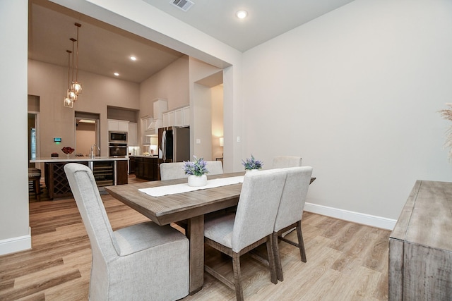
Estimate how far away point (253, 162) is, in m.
2.32
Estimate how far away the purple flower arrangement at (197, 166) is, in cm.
178.2
